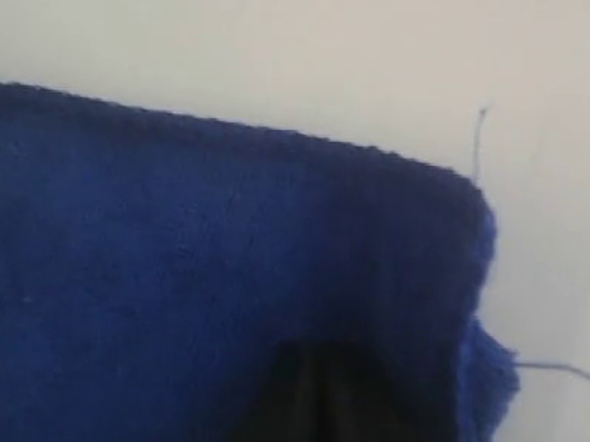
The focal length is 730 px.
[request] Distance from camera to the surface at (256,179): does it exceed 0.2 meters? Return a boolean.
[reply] False
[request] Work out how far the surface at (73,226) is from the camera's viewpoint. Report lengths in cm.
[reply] Its depth is about 13.0 centimeters.
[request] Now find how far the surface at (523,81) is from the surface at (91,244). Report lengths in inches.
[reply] About 3.2 inches.
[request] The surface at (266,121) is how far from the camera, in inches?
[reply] The camera is 5.4 inches from the surface at (266,121).
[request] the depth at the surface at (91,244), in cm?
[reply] Roughly 13.0 centimeters from the viewpoint.
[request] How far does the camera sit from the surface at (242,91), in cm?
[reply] It's roughly 13.8 centimeters from the lens.
